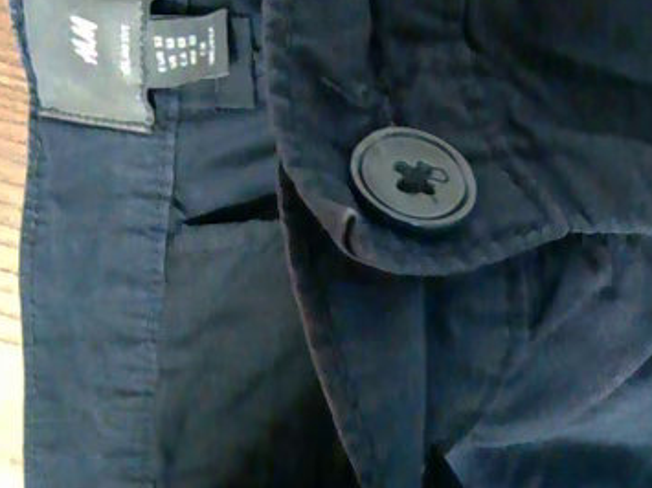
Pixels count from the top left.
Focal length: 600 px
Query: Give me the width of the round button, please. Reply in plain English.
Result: Edge to edge, the round button spans 3.2 centimeters.
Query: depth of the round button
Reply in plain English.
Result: The round button is at a depth of 14.7 centimeters.
